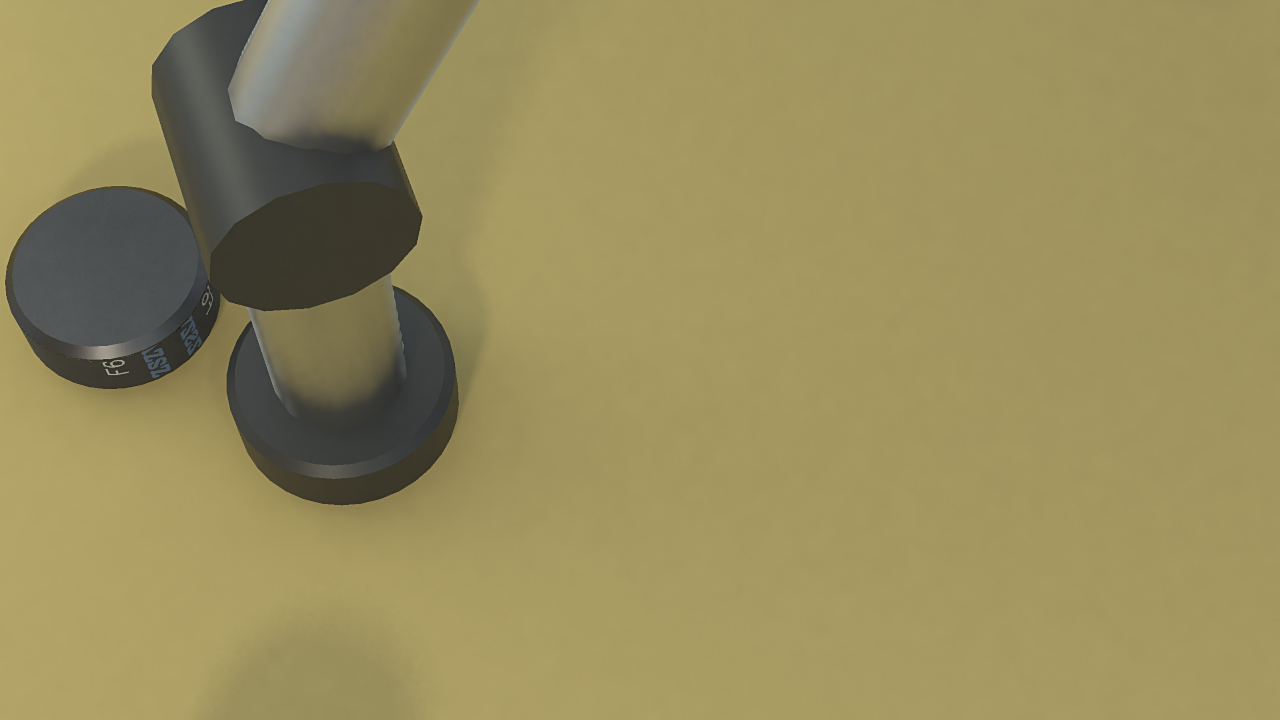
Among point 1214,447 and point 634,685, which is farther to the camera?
point 1214,447

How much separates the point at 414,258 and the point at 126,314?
129 millimetres

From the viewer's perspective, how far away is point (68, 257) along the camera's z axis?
761mm

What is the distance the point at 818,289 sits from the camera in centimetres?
80.5

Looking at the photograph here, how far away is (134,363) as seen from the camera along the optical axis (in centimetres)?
75.2

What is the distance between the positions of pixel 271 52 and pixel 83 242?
0.25 metres

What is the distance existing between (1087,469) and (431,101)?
34.2cm

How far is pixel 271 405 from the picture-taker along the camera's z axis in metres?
0.73

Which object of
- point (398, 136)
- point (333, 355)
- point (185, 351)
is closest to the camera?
point (333, 355)

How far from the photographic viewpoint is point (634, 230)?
816 mm

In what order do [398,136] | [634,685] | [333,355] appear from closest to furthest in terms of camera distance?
1. [333,355]
2. [634,685]
3. [398,136]

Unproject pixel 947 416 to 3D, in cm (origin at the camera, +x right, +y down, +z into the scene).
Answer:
(13.2, 2.4, 77.8)

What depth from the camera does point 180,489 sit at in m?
0.75

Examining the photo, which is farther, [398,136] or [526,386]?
[398,136]

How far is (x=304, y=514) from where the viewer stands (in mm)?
748

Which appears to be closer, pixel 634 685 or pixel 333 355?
pixel 333 355

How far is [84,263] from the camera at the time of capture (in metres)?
0.76

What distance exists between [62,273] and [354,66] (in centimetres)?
27.7

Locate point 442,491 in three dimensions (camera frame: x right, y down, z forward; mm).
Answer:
(-82, 55, 754)

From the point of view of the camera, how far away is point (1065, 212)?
2.716ft

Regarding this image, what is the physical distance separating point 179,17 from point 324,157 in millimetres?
342

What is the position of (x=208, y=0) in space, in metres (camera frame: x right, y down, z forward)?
(-0.207, -0.173, 0.869)

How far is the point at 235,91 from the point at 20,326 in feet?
0.77
